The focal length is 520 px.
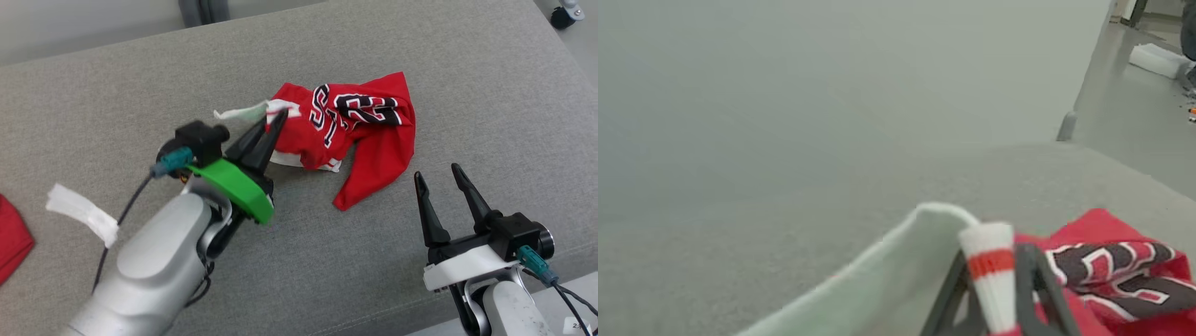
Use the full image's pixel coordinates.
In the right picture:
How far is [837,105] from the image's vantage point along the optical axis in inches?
29.74

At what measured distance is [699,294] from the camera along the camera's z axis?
30.3 cm

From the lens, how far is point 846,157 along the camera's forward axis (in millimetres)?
805

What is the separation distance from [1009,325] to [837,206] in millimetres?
357

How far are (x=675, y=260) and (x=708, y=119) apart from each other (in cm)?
34.8

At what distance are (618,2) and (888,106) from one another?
368mm

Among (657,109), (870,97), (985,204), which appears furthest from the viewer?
(870,97)

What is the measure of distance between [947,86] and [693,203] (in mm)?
425

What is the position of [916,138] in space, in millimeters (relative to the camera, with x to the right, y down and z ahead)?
(35, -49, 881)

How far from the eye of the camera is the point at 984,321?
0.080 m

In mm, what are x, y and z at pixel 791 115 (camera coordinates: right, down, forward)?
(-135, -67, 717)

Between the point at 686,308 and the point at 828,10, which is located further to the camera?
the point at 828,10

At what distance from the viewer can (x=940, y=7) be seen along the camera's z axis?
788 millimetres

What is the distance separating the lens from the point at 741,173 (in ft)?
2.327

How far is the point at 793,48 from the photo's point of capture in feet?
2.227

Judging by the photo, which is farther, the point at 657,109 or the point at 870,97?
the point at 870,97

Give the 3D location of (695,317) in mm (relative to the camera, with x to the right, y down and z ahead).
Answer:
(-106, 80, 284)

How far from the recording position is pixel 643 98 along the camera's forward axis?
0.600 meters

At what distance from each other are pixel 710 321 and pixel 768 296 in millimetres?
35

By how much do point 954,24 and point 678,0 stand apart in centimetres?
39.6

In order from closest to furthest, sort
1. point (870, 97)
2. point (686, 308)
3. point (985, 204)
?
1. point (686, 308)
2. point (985, 204)
3. point (870, 97)

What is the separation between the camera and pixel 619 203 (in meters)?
0.632
